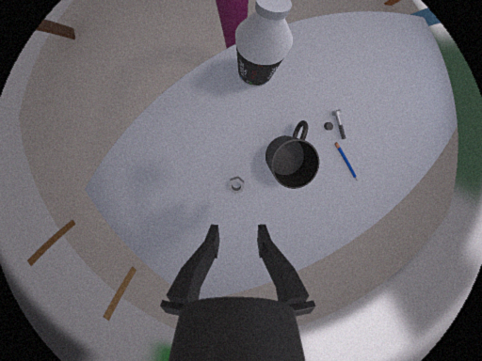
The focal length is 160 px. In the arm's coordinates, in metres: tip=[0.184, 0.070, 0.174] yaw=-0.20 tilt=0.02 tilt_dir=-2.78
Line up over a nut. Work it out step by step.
Nut: at (236, 189)
Where the gripper would land: (240, 173)
Error right in the picture ≈ -0.008 m
Error up in the picture ≈ -0.034 m
Picture right, in the arm's axes = (cos(yaw), sin(yaw)) = (cos(-0.20), sin(-0.20)) = (0.980, -0.199)
Picture up, in the arm's axes = (-sin(yaw), cos(yaw)) = (0.199, 0.980)
Move = error right × picture right + error up × picture up = -0.008 × (0.980, -0.199) + (-0.034) × (0.199, 0.980) = (-0.015, -0.032) m
Goal = tip + move = (0.184, 0.070) + (-0.015, -0.032) = (0.169, 0.038) m
Length of the move = √((-0.015)² + (-0.032)²) = 0.035 m
Lined up to begin with (within 0.02 m)? 0.035 ≥ 0.02, so no
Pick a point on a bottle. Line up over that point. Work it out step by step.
Bottle: at (263, 41)
Where the gripper would land: (240, 173)
Error right in the picture ≈ 0.025 m
Error up in the picture ≈ 0.197 m
Picture right, in the arm's axes = (cos(yaw), sin(yaw)) = (cos(-0.20), sin(-0.20)) = (0.980, -0.199)
Picture up, in the arm's axes = (-sin(yaw), cos(yaw)) = (0.199, 0.980)
Move = error right × picture right + error up × picture up = 0.025 × (0.980, -0.199) + 0.197 × (0.199, 0.980) = (0.064, 0.188) m
Goal = tip + move = (0.184, 0.070) + (0.064, 0.188) = (0.248, 0.258) m
Length of the move = √(0.064² + 0.188²) = 0.199 m
Lined up to begin with (within 0.02 m)? 0.199 ≥ 0.02, so no
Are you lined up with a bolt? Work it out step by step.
Bolt: at (339, 122)
Where the gripper would land: (240, 173)
Error right in the picture ≈ 0.220 m
Error up in the picture ≈ 0.125 m
Picture right, in the arm's axes = (cos(yaw), sin(yaw)) = (cos(-0.20), sin(-0.20)) = (0.980, -0.199)
Picture up, in the arm's axes = (-sin(yaw), cos(yaw)) = (0.199, 0.980)
Move = error right × picture right + error up × picture up = 0.220 × (0.980, -0.199) + 0.125 × (0.199, 0.980) = (0.240, 0.079) m
Goal = tip + move = (0.184, 0.070) + (0.240, 0.079) = (0.424, 0.149) m
Length of the move = √(0.240² + 0.079²) = 0.253 m
Lined up (within 0.02 m)? 0.253 ≥ 0.02, so no
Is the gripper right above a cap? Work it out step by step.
Cap: at (329, 126)
Where the gripper would land: (240, 173)
Error right in the picture ≈ 0.193 m
Error up in the picture ≈ 0.114 m
Picture right, in the arm's axes = (cos(yaw), sin(yaw)) = (cos(-0.20), sin(-0.20)) = (0.980, -0.199)
Picture up, in the arm's axes = (-sin(yaw), cos(yaw)) = (0.199, 0.980)
Move = error right × picture right + error up × picture up = 0.193 × (0.980, -0.199) + 0.114 × (0.199, 0.980) = (0.212, 0.073) m
Goal = tip + move = (0.184, 0.070) + (0.212, 0.073) = (0.396, 0.143) m
Length of the move = √(0.212² + 0.073²) = 0.224 m
Lined up (within 0.02 m)? 0.224 ≥ 0.02, so no
